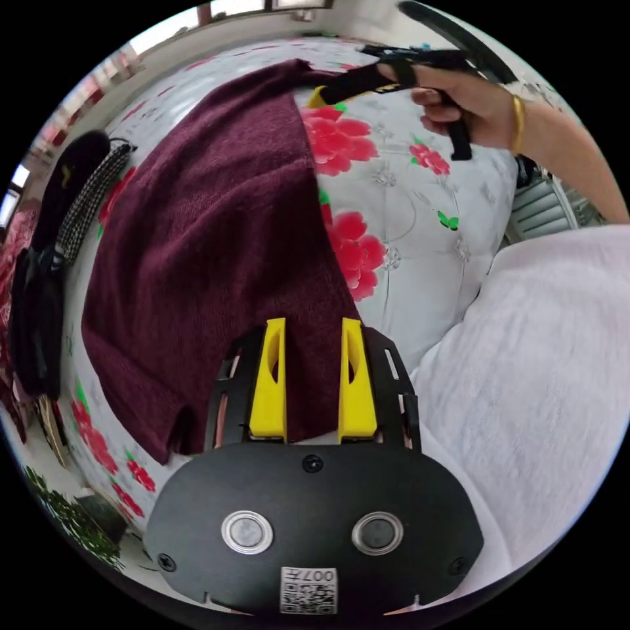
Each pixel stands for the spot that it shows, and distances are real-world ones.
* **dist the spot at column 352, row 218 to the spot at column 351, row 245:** 3.8 centimeters
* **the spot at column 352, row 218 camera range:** 21.3 centimeters
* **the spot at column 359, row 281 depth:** 21.2 centimeters
